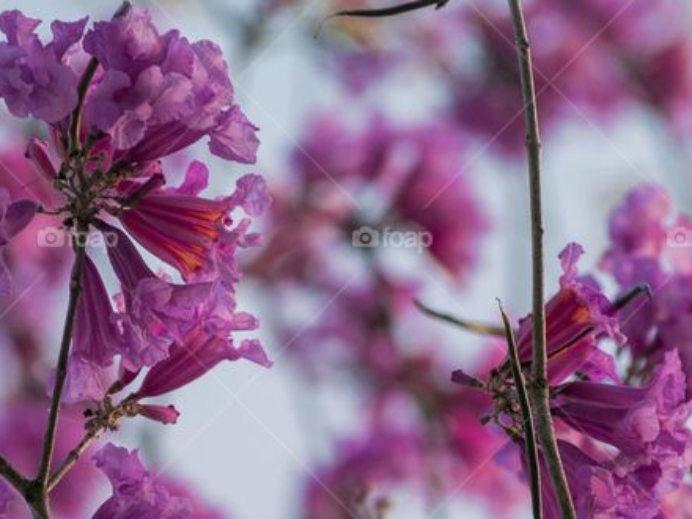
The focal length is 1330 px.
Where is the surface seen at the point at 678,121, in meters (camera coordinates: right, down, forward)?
(1.63, -0.67, 6.47)

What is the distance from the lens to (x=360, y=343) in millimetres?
5910

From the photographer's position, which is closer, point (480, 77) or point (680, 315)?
point (680, 315)

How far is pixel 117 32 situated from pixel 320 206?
12.6 ft

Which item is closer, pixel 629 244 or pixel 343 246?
pixel 629 244

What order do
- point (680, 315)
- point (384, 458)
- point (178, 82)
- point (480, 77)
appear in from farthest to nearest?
point (480, 77) > point (384, 458) > point (680, 315) > point (178, 82)

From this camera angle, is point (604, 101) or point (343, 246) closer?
point (343, 246)

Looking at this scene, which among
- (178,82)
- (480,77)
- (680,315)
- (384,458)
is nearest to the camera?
(178,82)

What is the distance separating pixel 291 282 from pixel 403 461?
925 millimetres

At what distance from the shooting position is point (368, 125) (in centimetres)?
581

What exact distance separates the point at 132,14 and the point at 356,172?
3890 mm

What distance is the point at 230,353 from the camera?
83.0 inches

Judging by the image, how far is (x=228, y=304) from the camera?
1.99 metres

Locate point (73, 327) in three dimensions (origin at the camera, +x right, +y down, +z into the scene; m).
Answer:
(-0.39, 0.10, 1.90)

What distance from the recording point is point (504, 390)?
201 centimetres

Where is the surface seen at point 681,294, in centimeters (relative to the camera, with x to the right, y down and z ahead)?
(67, 7, 265)

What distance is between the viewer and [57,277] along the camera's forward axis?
5984mm

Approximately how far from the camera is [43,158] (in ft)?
6.54

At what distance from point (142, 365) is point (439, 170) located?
3767 mm

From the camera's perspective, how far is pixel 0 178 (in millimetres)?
5611

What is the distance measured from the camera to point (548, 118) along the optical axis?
22.8ft

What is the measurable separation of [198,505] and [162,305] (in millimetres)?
3466

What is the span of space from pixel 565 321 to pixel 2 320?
13.5 feet
